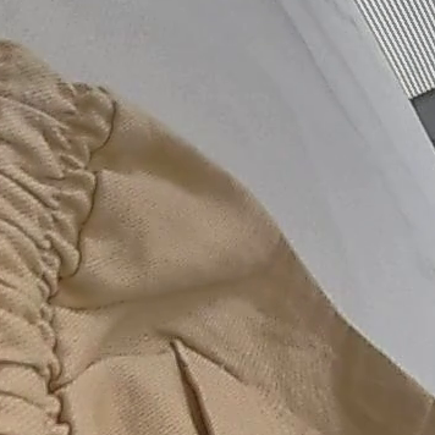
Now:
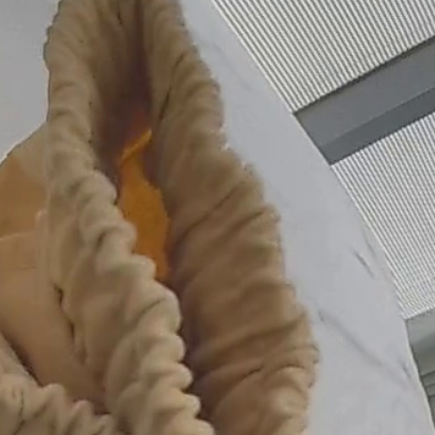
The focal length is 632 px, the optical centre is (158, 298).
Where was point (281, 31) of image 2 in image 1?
[402, 16]
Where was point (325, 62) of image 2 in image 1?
out of view
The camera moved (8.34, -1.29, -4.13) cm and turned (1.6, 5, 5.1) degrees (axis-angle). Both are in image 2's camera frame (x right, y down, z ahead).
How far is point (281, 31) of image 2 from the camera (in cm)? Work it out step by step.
Same point in image 1: (402, 16)
Lens distortion: too large to triangulate
Estimated depth ≈ 132.8 cm
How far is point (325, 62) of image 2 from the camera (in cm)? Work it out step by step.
Same point in image 1: out of view, so can't triangulate
Estimated depth ≈ 139.7 cm
